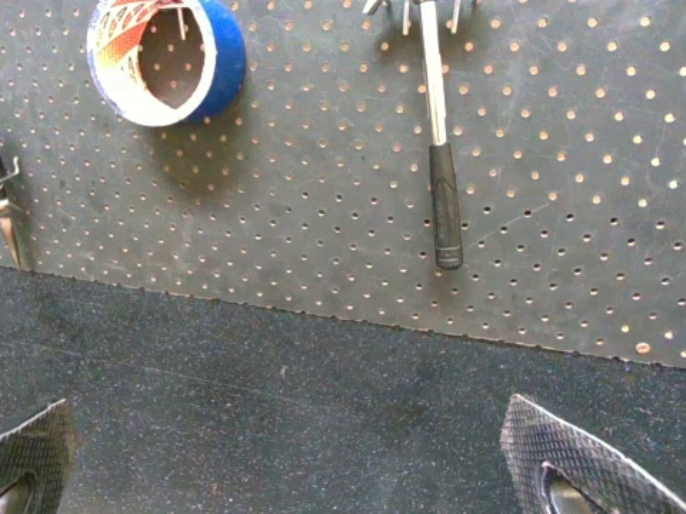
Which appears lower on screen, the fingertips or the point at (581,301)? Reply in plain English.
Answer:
In the camera image, the fingertips appear lower than the point at (581,301).
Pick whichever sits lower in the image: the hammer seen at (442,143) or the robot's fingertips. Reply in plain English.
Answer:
In the image, the robot's fingertips appear lower than the hammer seen at (442,143).
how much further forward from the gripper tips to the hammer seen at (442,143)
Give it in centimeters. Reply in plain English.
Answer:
Moving straight along its axis, the tool tip reaches the level of the hammer seen at (442,143) after 23.4 centimeters.
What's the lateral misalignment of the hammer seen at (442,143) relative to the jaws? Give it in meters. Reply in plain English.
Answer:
The left/right displacement of the hammer seen at (442,143) relative to the tool tip is 0.095 meters right.
